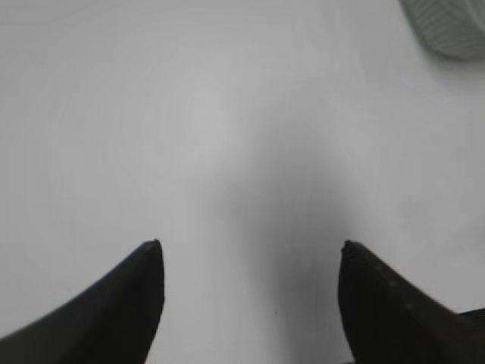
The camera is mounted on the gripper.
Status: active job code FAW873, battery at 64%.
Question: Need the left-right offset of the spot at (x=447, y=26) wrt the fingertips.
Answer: Right: 14.0 cm

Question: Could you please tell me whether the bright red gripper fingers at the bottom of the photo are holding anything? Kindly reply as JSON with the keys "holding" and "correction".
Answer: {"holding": false, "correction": "The gripper fingers are black, not bright red."}

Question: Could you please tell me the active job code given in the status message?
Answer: FAW873

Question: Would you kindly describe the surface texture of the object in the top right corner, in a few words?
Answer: Fine, woven-looking texture

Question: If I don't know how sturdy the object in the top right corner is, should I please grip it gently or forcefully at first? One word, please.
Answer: Gently

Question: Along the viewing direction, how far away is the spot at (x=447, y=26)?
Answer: Approximately 26.3 cm

